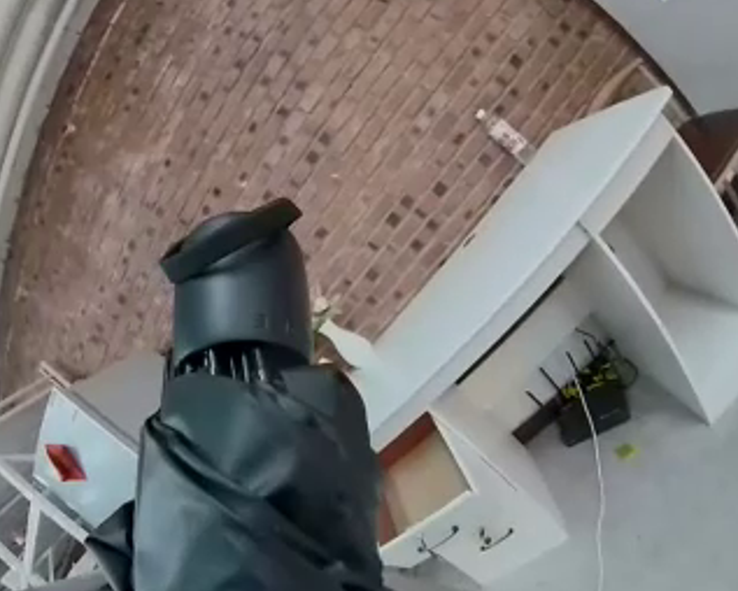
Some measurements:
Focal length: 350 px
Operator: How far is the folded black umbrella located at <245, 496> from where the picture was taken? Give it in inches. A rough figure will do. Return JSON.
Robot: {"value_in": 3}
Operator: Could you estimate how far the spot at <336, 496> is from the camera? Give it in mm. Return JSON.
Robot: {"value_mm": 82}
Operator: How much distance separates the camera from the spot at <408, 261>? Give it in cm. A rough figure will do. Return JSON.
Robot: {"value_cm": 132}
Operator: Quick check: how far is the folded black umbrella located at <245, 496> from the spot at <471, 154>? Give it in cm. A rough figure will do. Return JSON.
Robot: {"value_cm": 136}
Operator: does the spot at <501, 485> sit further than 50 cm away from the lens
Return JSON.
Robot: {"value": true}
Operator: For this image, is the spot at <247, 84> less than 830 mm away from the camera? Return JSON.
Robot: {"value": false}
